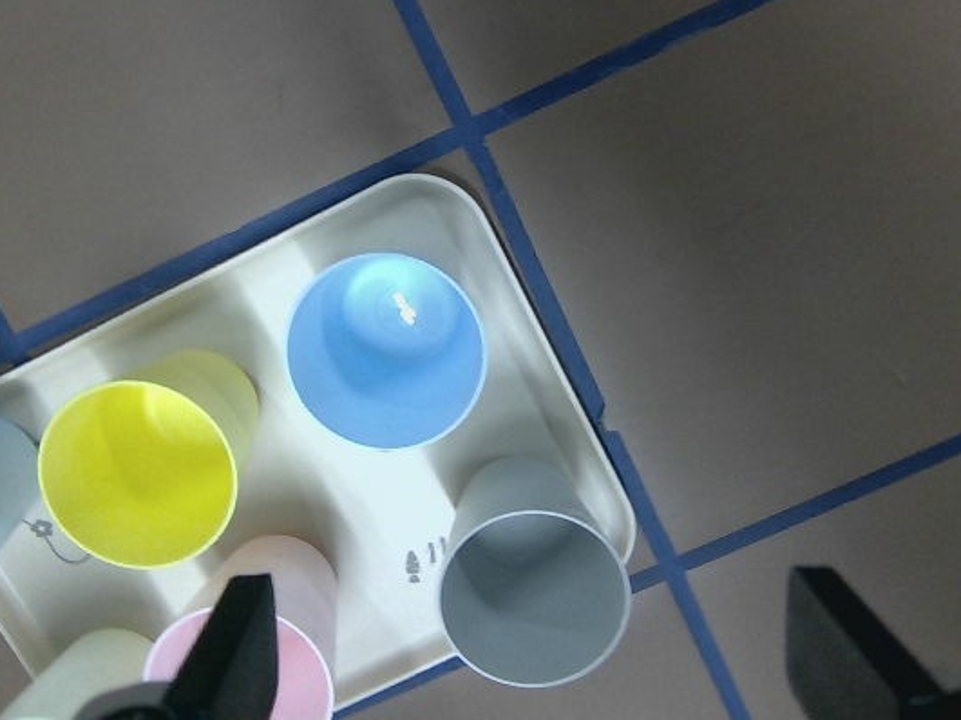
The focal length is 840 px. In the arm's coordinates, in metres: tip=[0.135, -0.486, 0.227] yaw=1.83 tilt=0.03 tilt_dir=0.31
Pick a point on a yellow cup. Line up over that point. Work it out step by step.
Yellow cup: pixel (140, 458)
Where the gripper would land: (490, 339)
Gap right in the picture ≈ -0.155 m
Gap up in the picture ≈ -0.043 m
Picture right, in the arm's axes = (cos(yaw), sin(yaw)) = (cos(1.83), sin(1.83)) = (-0.256, 0.967)
Picture up, in the arm's axes = (-sin(yaw), cos(yaw)) = (-0.967, -0.256)
Move = gap right × picture right + gap up × picture up = -0.155 × (-0.256, 0.967) + (-0.043) × (-0.967, -0.256) = (0.081, -0.139) m
Goal = tip + move = (0.135, -0.486) + (0.081, -0.139) = (0.216, -0.625) m
Length of the move = √(0.081² + (-0.139)²) = 0.161 m
Lined up before the move (within 0.02 m)? 0.161 ≥ 0.02, so no
